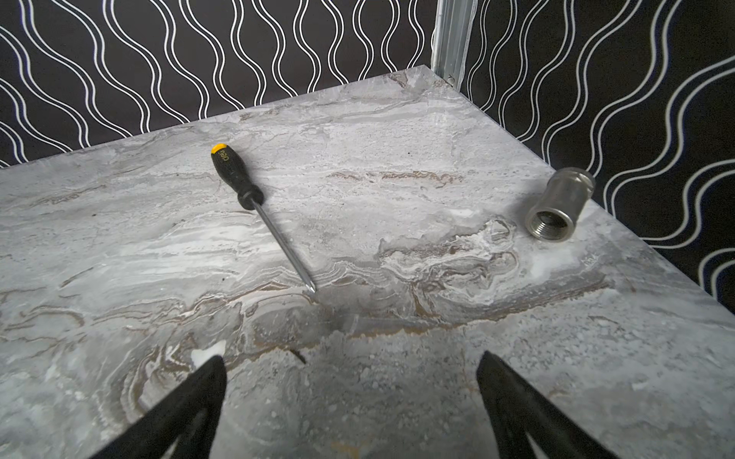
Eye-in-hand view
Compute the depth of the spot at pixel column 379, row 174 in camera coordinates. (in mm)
The spot at pixel column 379, row 174 sits about 245 mm away.
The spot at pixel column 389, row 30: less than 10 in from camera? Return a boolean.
False
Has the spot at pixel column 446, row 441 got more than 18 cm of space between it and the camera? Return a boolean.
False
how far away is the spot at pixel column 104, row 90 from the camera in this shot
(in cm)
Approximately 36.1 cm.
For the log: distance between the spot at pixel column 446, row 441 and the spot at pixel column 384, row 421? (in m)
Around 0.030 m.
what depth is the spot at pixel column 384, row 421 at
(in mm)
Roughly 129 mm from the viewpoint.
